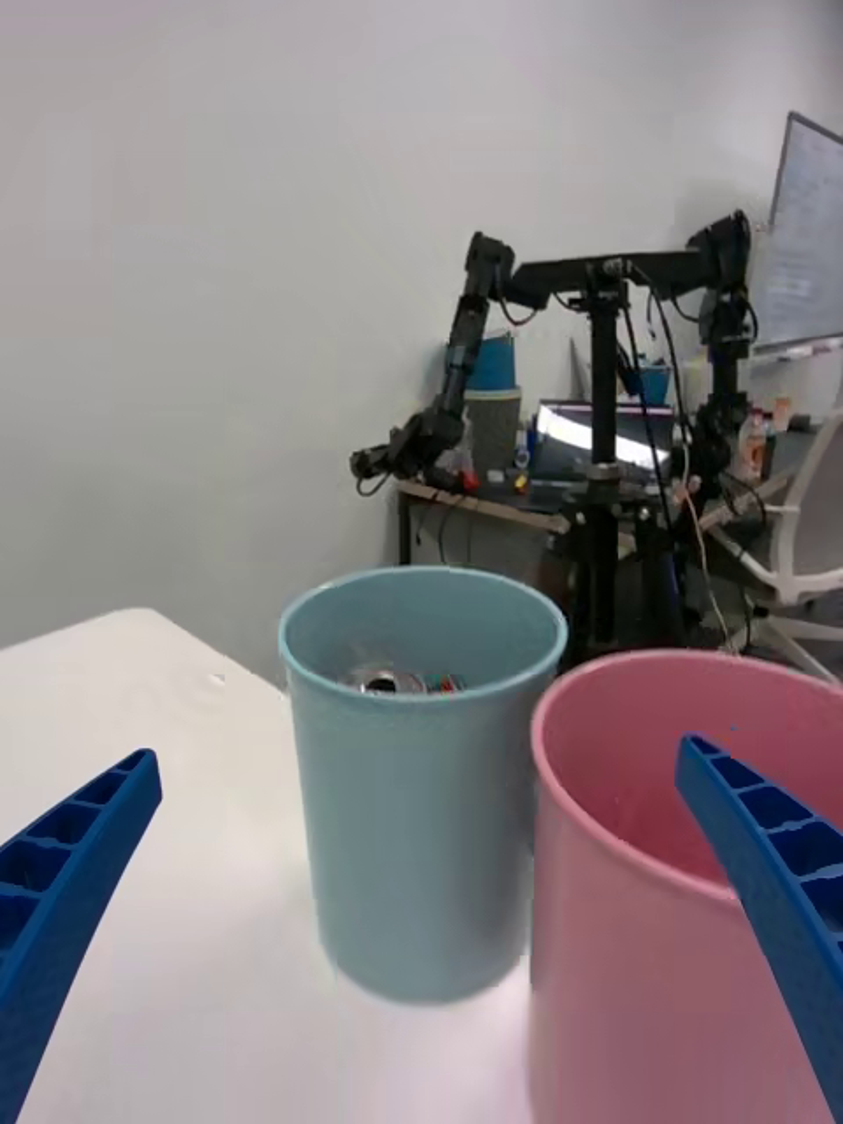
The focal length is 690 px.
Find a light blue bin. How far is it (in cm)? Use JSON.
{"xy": [422, 826], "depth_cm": 35.5}
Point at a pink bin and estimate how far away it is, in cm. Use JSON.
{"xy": [648, 929], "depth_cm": 23.8}
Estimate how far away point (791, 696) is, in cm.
33.3
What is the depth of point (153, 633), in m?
0.869
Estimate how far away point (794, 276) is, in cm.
313.0
